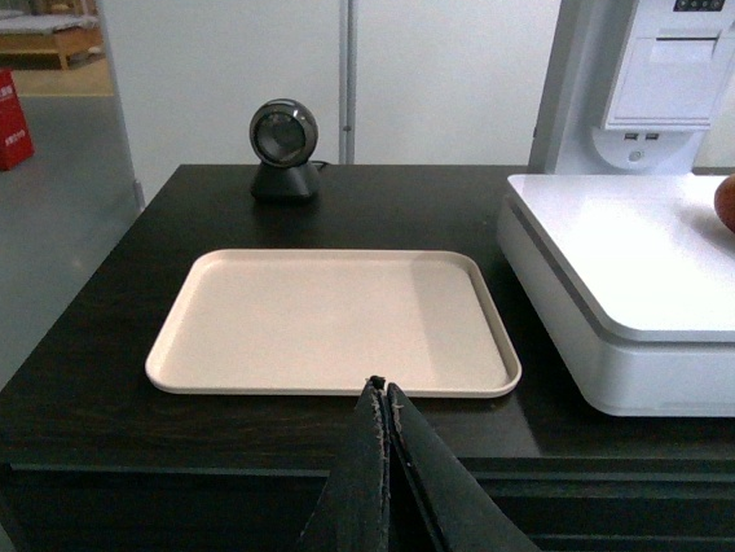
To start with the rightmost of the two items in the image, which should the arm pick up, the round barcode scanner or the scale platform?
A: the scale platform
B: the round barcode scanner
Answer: A
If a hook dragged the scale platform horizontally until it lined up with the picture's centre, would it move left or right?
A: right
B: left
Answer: B
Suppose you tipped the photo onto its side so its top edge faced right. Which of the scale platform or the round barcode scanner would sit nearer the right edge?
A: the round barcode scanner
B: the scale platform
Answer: A
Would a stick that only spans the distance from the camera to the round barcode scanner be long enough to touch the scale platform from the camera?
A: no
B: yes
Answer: B
